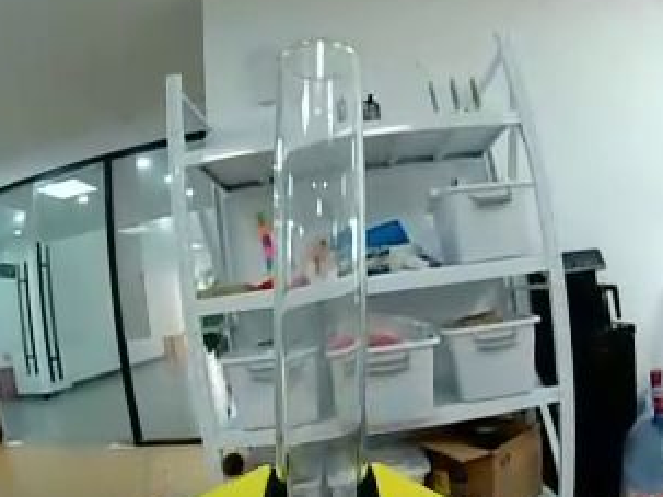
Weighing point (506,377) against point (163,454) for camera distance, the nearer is point (506,377).
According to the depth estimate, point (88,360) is 3.36 meters from the camera.
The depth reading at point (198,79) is 2.99 meters.
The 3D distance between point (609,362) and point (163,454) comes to 2.87 meters.
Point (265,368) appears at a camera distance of 1.30 meters.
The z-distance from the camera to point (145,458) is 2.81 meters.
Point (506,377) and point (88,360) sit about 3.32 meters from each other.
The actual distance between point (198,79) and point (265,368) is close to 2.39 meters.
